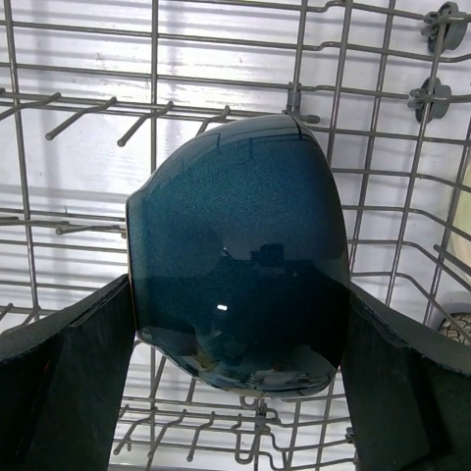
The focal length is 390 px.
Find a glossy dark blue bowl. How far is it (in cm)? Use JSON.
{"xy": [237, 235], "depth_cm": 11.5}
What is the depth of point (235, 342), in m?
0.12
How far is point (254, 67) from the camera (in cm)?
31.8
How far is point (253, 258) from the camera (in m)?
0.11
